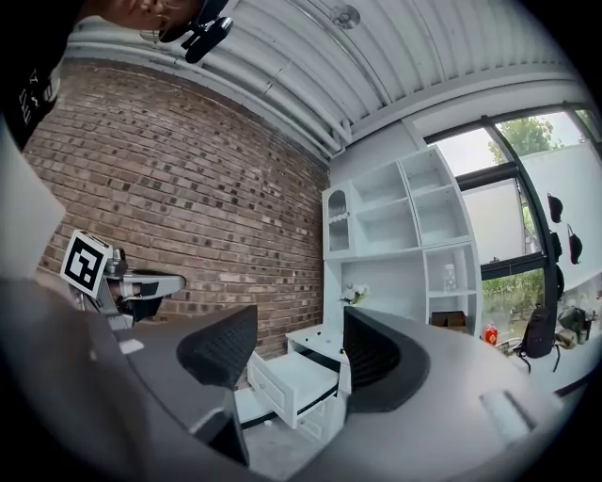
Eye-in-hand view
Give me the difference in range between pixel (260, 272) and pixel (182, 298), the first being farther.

330mm

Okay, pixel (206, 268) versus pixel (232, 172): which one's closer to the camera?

Pixel (206, 268)

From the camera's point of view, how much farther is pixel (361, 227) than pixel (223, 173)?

253mm

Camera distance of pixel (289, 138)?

1311mm

